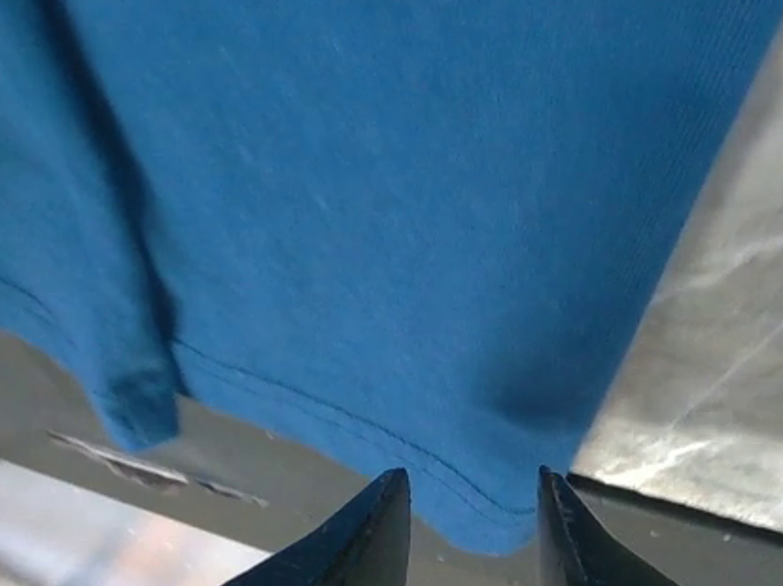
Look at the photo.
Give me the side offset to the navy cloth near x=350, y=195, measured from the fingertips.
2.1 centimeters to the left

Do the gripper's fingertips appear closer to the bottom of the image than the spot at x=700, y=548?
no

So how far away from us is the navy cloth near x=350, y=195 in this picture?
13.1 centimeters

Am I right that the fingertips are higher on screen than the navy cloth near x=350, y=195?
no

